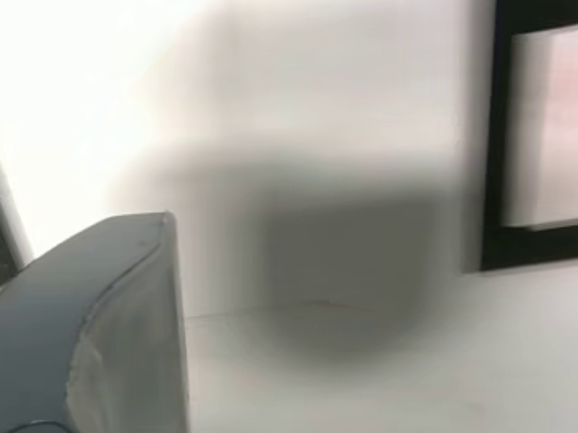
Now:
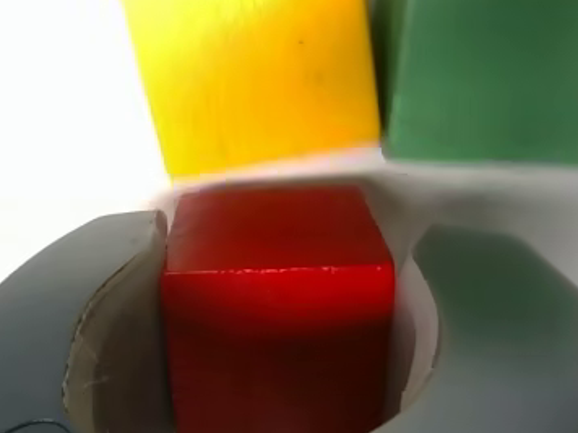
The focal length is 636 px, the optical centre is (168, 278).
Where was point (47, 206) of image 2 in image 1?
out of view
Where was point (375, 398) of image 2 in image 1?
out of view
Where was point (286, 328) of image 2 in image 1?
out of view
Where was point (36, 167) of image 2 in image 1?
out of view
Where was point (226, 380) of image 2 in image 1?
out of view
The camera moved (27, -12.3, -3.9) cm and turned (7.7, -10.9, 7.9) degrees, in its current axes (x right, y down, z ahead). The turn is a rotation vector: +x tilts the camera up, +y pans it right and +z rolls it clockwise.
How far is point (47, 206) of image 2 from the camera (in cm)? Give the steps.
In image 1: out of view, so can't triangulate
Depth ≈ 17.1 cm
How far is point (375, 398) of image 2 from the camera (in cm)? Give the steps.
In image 1: out of view, so can't triangulate
Depth ≈ 11.7 cm
